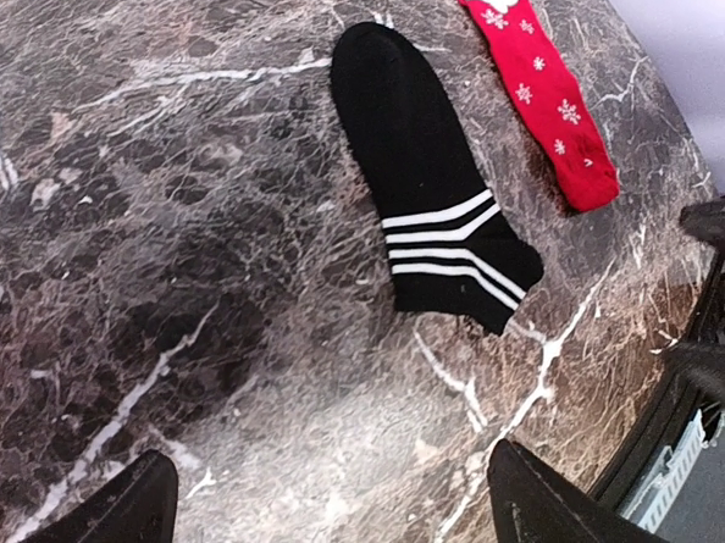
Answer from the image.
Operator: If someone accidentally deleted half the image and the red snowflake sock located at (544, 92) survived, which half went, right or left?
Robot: Left
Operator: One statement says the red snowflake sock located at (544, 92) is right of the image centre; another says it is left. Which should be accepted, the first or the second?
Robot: The first
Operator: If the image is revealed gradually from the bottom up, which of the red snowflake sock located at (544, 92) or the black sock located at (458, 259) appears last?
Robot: The red snowflake sock
